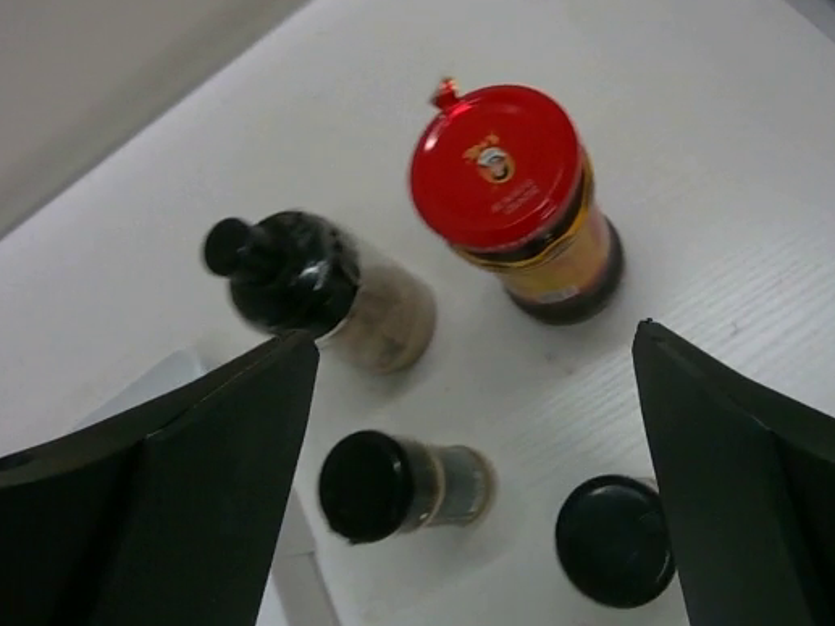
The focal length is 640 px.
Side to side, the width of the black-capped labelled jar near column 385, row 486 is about 3.4 centimeters.
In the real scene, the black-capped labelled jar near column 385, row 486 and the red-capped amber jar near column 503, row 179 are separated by 12.2 centimeters, point to point.
